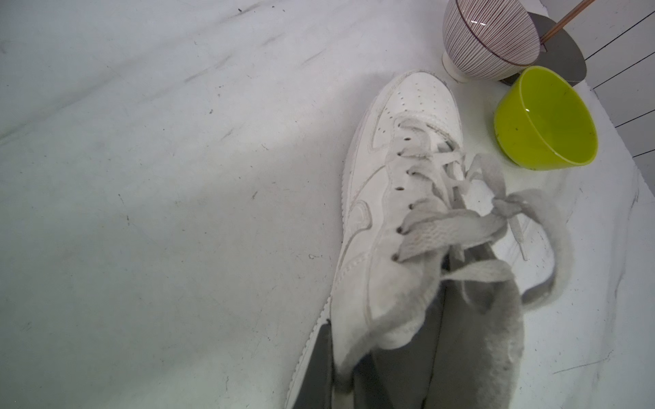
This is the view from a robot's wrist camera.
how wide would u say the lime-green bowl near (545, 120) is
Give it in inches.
4.3 inches

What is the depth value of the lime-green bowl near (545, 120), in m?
0.286 meters

